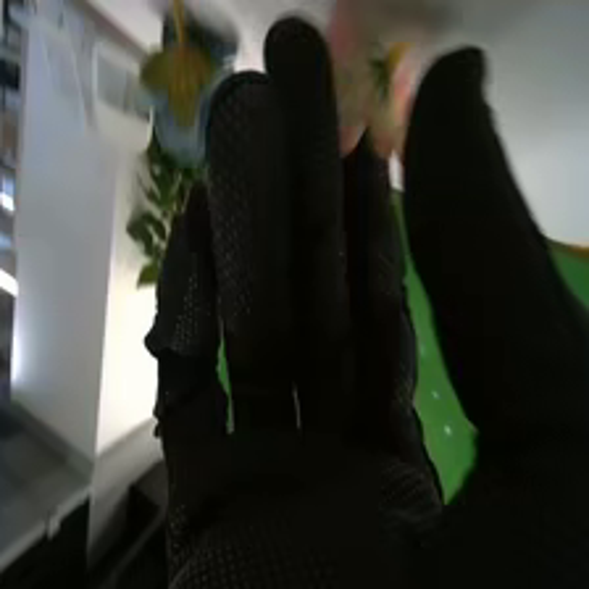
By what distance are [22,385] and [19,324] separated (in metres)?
0.310

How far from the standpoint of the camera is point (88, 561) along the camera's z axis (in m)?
2.441

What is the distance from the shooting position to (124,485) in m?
2.684

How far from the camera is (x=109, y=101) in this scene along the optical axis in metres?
2.270

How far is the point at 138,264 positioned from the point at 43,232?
2.639 ft

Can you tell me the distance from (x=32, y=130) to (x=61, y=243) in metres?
0.584

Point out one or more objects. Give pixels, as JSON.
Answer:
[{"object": "yellow-and-blue bloom", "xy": [180, 80]}, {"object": "blurred pink bloom", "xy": [387, 117]}]

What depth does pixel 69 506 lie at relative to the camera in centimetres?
231.9

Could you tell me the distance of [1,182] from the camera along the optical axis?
10.052ft

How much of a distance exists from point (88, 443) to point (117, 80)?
67.25 inches

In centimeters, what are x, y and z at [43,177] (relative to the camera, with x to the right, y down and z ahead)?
(-213.1, -54.2, 246.9)

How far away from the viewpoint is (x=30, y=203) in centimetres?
251.8

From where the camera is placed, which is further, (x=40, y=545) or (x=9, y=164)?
(x=9, y=164)

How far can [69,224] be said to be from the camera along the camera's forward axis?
243.8 cm

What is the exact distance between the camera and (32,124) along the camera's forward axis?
2.461 metres

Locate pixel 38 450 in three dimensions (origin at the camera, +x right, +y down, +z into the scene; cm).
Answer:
(-228.0, 78.5, 258.9)
